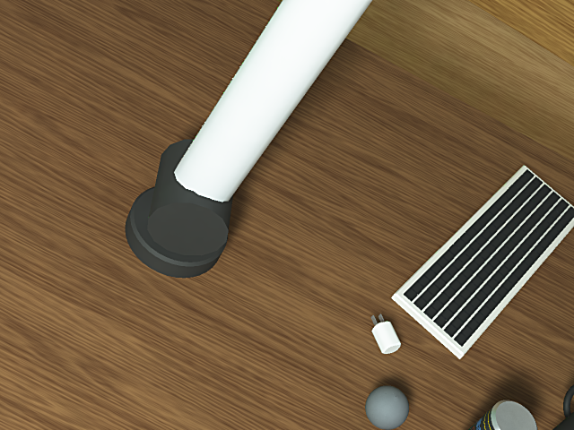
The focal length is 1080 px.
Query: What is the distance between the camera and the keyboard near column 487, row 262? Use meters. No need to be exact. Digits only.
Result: 1.7
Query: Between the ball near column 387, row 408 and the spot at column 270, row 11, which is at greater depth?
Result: spot at column 270, row 11
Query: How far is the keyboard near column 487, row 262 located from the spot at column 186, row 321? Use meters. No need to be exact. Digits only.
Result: 0.5
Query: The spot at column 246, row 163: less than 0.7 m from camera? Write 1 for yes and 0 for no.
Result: 0
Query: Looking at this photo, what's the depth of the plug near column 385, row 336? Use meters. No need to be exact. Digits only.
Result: 1.5
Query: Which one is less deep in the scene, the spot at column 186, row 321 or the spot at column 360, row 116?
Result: spot at column 186, row 321
